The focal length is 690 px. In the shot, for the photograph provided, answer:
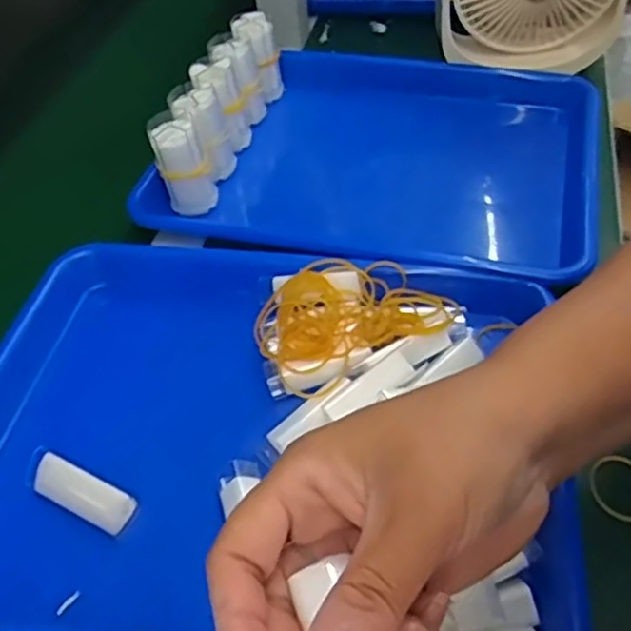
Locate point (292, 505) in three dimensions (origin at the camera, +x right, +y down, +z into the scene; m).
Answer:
(-0.007, 0.058, 0.220)

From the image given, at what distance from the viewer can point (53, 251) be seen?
2.487 ft

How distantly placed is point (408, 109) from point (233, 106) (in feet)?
0.60

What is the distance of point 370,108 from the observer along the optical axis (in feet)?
2.09

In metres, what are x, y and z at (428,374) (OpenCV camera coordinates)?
(0.065, 0.033, 0.398)

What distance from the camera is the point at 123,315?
465 mm

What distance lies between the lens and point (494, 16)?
58.2cm

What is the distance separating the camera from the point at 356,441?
22.1 cm

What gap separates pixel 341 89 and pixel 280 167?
9.4 cm

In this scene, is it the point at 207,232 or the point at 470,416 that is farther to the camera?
the point at 207,232

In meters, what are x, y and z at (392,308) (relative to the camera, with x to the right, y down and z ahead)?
(0.048, -0.005, 0.429)

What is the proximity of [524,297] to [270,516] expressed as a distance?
10.40 inches

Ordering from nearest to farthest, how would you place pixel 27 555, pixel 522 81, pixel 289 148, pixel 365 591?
pixel 365 591 < pixel 27 555 < pixel 522 81 < pixel 289 148

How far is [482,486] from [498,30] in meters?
0.51

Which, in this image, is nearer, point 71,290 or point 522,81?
point 71,290

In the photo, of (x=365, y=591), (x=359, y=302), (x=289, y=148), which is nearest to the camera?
(x=365, y=591)

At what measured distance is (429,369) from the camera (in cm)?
39.9

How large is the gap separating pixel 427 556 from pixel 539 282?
26.4 centimetres

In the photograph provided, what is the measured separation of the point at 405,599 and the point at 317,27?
630 mm

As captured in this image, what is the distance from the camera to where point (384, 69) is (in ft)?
1.97

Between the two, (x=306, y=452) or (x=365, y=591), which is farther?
(x=306, y=452)

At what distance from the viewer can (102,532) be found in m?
0.37

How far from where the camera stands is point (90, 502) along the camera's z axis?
0.37 meters
